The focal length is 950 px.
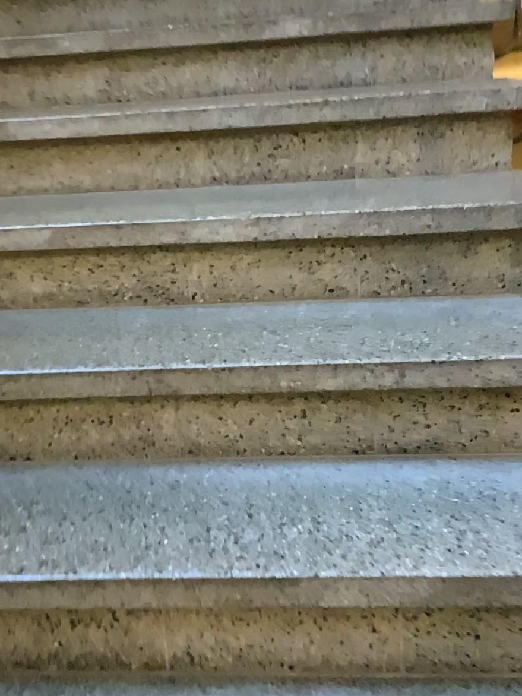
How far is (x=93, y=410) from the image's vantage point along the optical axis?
1484 mm

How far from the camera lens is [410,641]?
1255mm

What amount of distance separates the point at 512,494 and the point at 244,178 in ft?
2.89

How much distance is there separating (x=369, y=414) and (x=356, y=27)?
3.43ft

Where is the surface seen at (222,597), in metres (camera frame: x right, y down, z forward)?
(-0.05, 0.32, 1.24)

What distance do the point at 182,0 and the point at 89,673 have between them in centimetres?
167

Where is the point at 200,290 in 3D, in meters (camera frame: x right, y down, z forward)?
(-0.11, -0.10, 1.71)

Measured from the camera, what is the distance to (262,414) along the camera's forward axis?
4.83 ft

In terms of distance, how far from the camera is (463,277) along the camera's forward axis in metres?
1.66

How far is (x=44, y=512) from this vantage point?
1.36 m

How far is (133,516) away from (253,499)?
0.56 ft

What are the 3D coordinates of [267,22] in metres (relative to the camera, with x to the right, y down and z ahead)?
(0.02, -0.76, 2.17)

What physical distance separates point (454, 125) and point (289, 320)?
633 mm

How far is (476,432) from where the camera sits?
1456mm

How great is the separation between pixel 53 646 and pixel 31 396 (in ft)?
1.24

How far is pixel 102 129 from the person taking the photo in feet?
6.53

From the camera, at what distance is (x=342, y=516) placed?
4.25ft

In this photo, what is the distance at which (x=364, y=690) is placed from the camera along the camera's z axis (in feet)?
4.06
